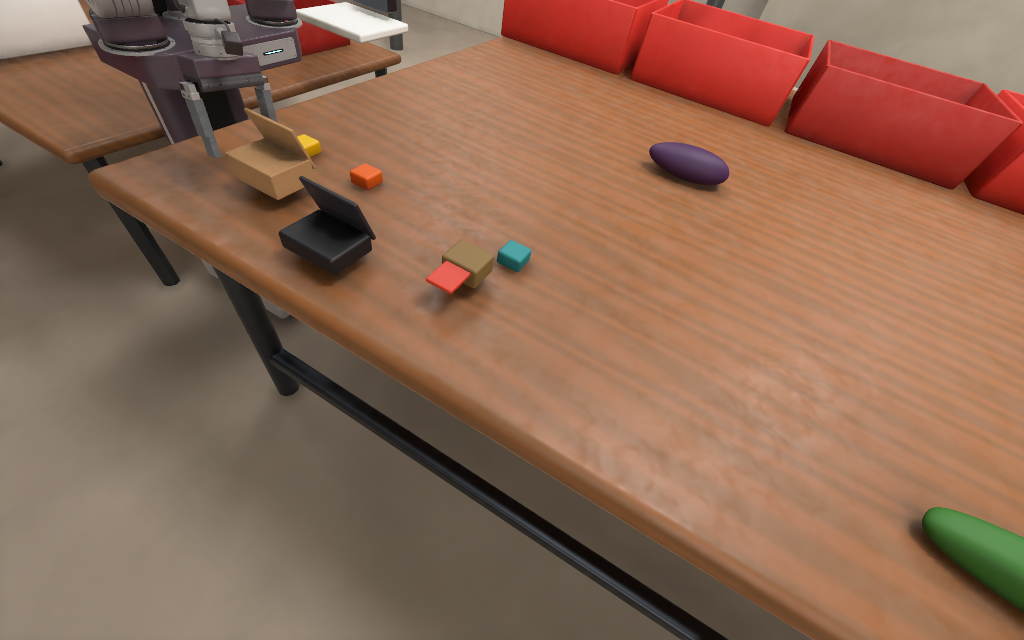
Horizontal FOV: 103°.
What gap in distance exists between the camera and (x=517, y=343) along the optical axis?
65.6 cm

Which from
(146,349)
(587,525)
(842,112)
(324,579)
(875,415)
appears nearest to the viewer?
(875,415)

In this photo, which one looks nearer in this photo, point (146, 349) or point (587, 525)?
point (587, 525)

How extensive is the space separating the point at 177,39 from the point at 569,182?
1.03m

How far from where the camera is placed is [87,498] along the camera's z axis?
1.13 meters

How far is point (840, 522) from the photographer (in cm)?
53.7

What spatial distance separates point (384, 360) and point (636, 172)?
0.85 meters

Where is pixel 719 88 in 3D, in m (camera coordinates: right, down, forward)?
(0.753, -0.841, 1.488)

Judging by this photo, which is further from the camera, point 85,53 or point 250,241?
point 85,53

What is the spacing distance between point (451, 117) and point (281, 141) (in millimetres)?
525

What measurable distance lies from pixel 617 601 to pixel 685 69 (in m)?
1.78

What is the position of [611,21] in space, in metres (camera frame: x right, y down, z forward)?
(0.371, -1.113, 1.528)

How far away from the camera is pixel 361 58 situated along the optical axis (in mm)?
1943

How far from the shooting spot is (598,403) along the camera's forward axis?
0.60 metres

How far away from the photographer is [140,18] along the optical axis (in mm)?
943

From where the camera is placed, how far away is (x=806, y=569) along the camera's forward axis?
49.2 cm

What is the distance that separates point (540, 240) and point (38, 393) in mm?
1669

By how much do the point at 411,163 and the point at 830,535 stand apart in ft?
3.33

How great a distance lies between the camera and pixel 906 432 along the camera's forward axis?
0.65 metres

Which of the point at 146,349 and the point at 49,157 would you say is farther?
the point at 49,157

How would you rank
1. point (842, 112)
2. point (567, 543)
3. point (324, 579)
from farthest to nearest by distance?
point (842, 112)
point (324, 579)
point (567, 543)

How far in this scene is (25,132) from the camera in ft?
3.96

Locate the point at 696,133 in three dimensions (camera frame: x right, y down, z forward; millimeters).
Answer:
(608, -615, 1350)
